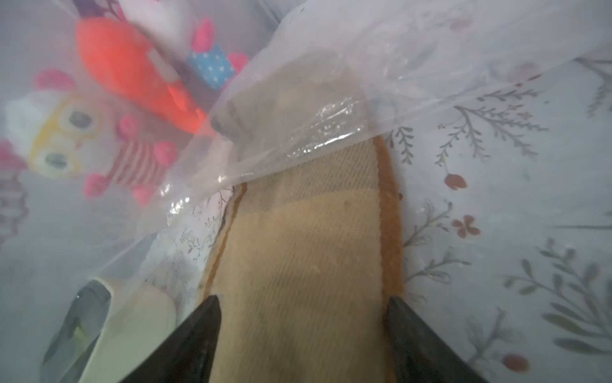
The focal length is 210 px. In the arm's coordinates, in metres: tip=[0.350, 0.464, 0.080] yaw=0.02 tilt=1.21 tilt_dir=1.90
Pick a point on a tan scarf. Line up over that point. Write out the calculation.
Tan scarf: at (297, 248)
Spot straight below the gripper: (361, 323)
Gap right in the image ≈ -0.015 m
Gap up in the image ≈ 0.035 m
Image right, in the arm's axes = (cos(yaw), sin(yaw)) = (cos(0.02), sin(0.02)) = (1.000, 0.020)
Image up, in the arm's axes = (-sin(yaw), cos(yaw)) = (-0.020, 1.000)
Move = gap right × image right + gap up × image up = -0.015 × (1.000, 0.020) + 0.035 × (-0.020, 1.000) = (-0.016, 0.035) m
Target = tip + move = (0.350, 0.464) + (-0.016, 0.035) = (0.334, 0.499) m
Distance to move = √((-0.016)² + 0.035²) = 0.038 m
Lined up before moving (within 0.02 m)? 0.038 ≥ 0.02, so no
